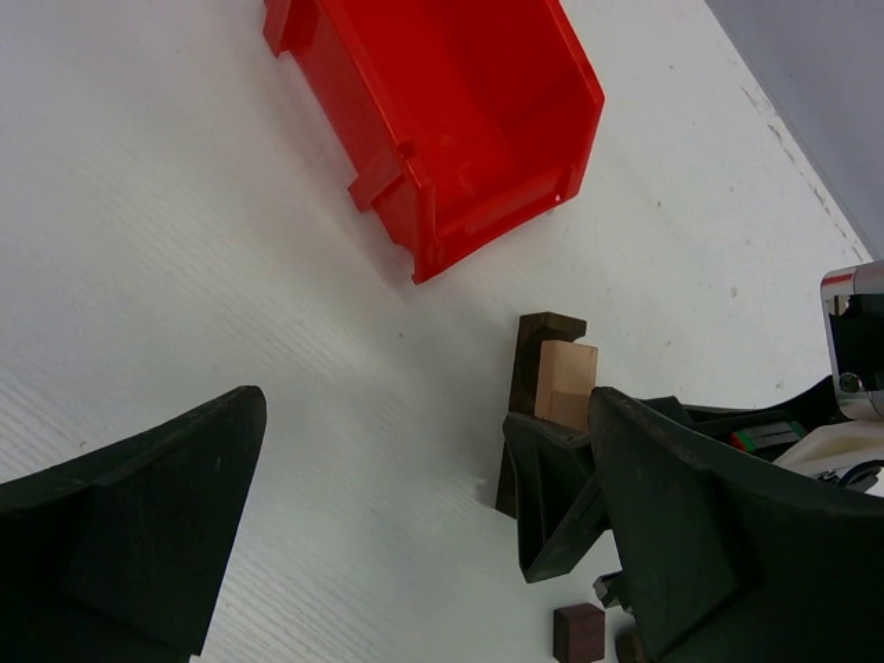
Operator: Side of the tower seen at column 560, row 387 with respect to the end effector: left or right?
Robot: right
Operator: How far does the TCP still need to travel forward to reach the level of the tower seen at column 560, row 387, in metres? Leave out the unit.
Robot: 0.097
